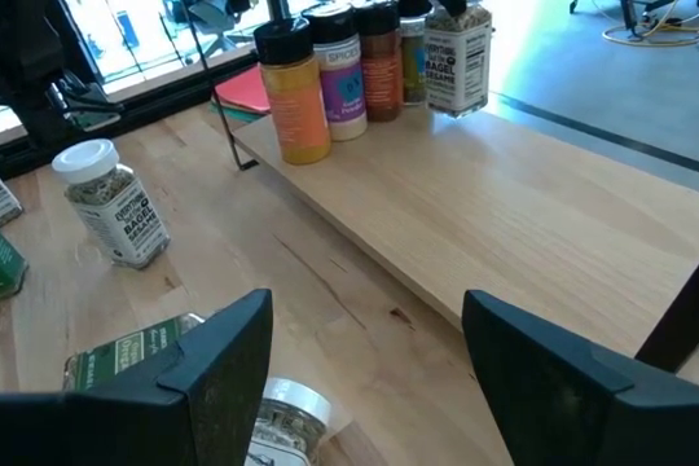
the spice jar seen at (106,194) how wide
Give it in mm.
approximately 54mm

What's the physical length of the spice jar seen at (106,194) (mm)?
approximately 110mm

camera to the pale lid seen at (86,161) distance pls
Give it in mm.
approximately 308mm

